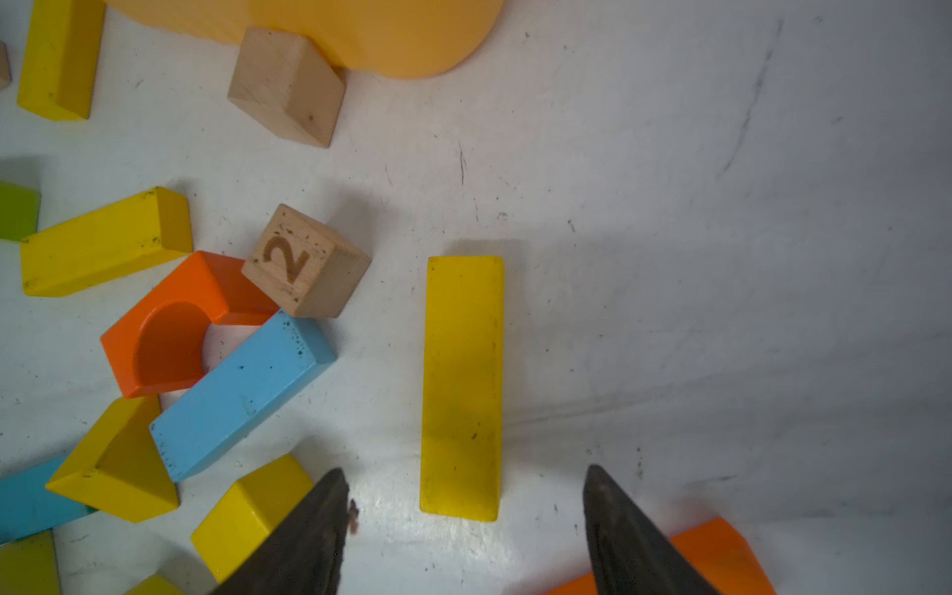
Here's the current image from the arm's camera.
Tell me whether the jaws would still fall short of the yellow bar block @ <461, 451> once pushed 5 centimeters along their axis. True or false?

False

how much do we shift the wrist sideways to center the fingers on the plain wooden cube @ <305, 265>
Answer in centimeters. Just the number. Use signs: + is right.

-5.9

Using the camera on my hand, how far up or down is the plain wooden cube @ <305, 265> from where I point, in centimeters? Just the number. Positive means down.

-4.2

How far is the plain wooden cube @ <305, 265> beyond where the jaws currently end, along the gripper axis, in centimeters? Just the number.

5.3

